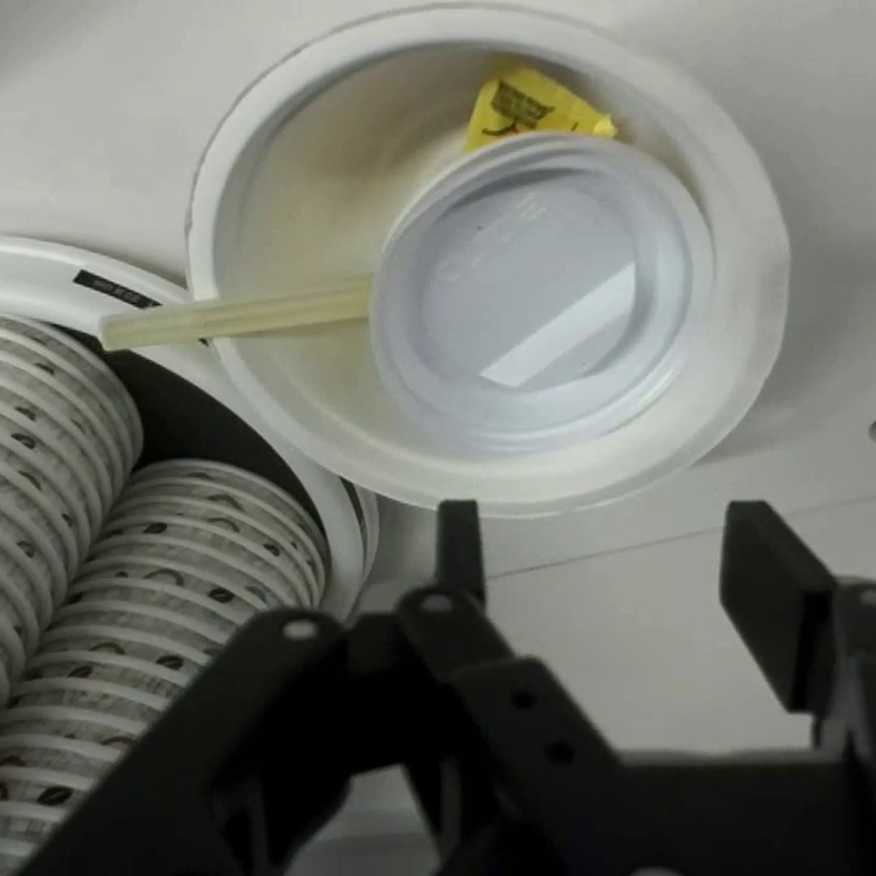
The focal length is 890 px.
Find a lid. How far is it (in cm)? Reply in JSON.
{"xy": [543, 293], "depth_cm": 27.2}
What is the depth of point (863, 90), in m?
0.231
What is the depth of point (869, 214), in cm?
25.5
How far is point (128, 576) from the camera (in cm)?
29.6
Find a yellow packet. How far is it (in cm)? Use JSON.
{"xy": [527, 108], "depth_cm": 23.2}
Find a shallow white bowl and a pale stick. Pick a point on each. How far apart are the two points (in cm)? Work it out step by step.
Shallow white bowl: at (304, 183), depth ≈ 24.9 cm
Pale stick: at (232, 316), depth ≈ 24.2 cm
Gap across the image ≈ 4.3 cm
Depth gap = 24.9 - 24.2 = 0.7 cm
Total distance = √(gap across the image² + depth gap²) = √(4.3² + 0.7²) = 4.4 cm
